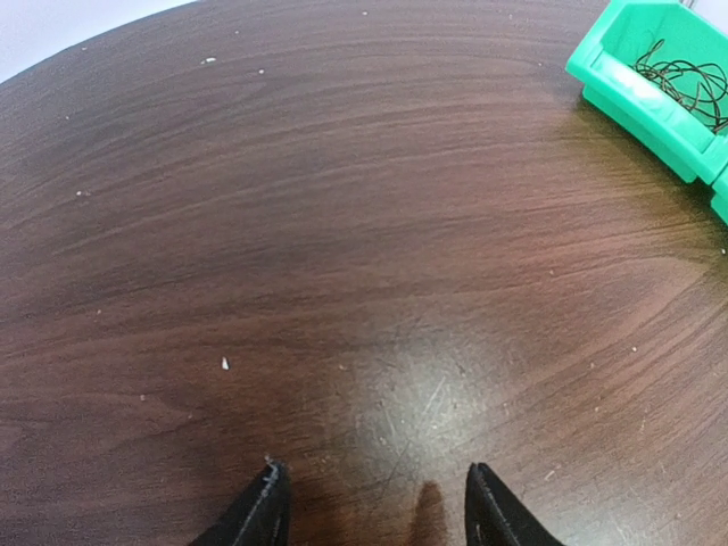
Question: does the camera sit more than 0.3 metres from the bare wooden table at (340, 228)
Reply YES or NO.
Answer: NO

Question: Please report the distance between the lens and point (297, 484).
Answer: 0.118 metres

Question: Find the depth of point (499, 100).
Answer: 0.218 metres

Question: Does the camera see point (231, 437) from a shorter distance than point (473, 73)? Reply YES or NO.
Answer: YES

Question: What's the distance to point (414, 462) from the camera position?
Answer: 0.122 metres

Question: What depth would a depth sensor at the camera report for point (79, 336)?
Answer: 0.139 metres

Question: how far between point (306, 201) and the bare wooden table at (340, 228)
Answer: 0.023 metres

